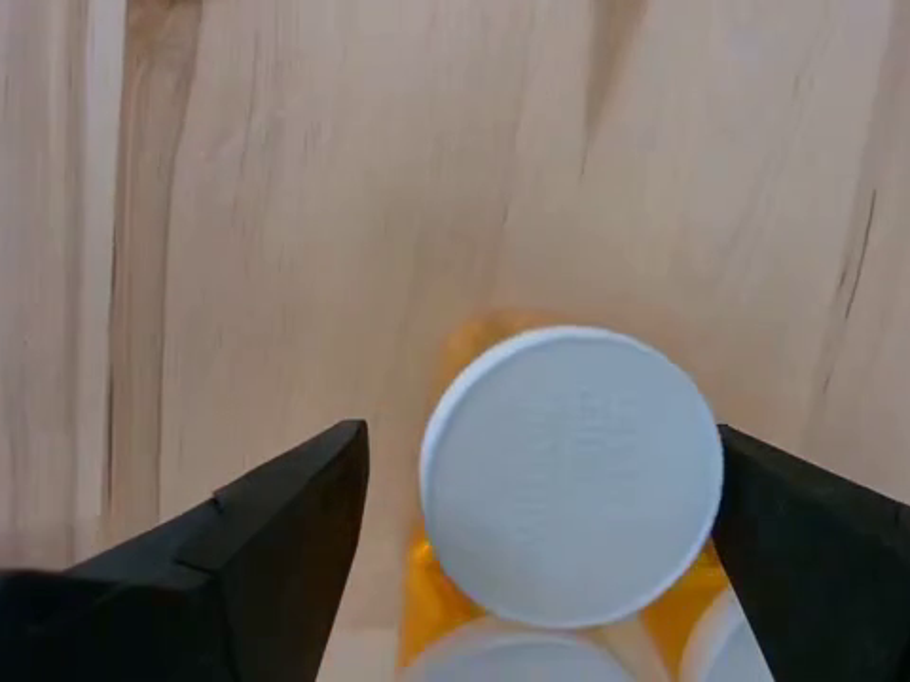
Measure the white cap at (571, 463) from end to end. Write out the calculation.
Real size ~ 4.7 cm
Endpoints: (571, 328), (571, 628)
Size in the image = 628 - 328 = 300 px
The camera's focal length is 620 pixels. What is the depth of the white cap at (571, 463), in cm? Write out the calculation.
Distance from the camera = focal length * real size / size in the image = 620 * 4.7 / 300 = 9.7 cm
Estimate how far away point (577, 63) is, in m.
0.147
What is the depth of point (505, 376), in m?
0.088
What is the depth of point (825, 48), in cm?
15.4
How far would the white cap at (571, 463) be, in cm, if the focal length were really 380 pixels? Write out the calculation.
Distance from the camera = focal length * real size / size in the image = 380 * 4.7 / 300 = 6.0 cm
